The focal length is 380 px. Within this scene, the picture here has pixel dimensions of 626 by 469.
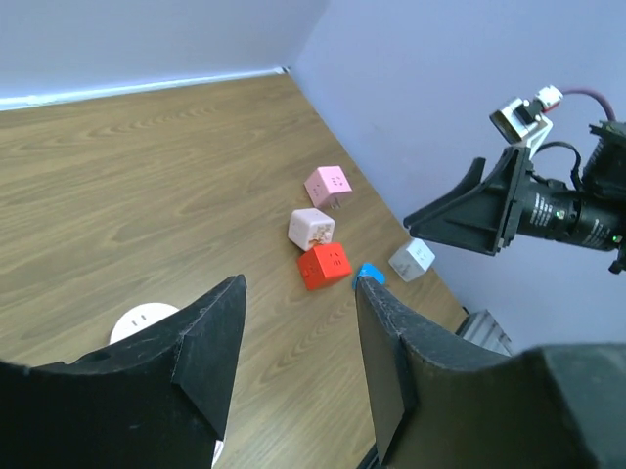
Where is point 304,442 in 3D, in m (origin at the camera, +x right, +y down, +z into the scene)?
(-0.016, 0.284, 0.534)

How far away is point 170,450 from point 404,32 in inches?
32.73

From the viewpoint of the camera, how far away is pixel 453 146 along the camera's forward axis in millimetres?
769

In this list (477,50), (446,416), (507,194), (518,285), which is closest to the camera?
(446,416)

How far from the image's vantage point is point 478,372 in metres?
0.04

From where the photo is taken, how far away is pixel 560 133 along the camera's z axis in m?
0.65

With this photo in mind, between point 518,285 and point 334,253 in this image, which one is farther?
point 518,285

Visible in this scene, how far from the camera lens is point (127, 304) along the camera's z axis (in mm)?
495

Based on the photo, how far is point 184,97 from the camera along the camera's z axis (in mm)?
711

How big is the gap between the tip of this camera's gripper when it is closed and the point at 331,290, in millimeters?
539

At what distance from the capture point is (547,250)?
0.73m

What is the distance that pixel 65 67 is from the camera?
554 millimetres

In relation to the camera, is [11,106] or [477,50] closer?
[11,106]

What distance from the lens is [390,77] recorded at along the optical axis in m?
0.80

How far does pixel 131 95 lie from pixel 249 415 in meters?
0.55

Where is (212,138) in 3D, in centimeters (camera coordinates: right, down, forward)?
(-18.9, -18.7, 70.1)

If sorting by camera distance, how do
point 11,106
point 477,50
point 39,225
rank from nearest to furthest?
point 39,225 < point 11,106 < point 477,50

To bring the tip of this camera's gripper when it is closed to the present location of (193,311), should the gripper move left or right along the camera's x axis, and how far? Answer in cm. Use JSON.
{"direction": "left", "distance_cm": 2.8}

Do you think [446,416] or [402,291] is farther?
[402,291]

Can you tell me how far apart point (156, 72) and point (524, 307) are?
34.12 inches

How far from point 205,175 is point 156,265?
19.0 centimetres

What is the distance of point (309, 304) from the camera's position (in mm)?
644

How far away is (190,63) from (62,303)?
1.589 feet

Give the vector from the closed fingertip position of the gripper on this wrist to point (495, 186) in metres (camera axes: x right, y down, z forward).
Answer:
(0.170, -0.066, 0.199)

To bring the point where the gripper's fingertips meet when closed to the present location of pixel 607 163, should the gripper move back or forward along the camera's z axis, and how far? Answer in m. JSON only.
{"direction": "forward", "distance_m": 0.195}

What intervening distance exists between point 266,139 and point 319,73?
0.834 ft

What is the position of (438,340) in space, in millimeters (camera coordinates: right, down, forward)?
(27, 22, 83)
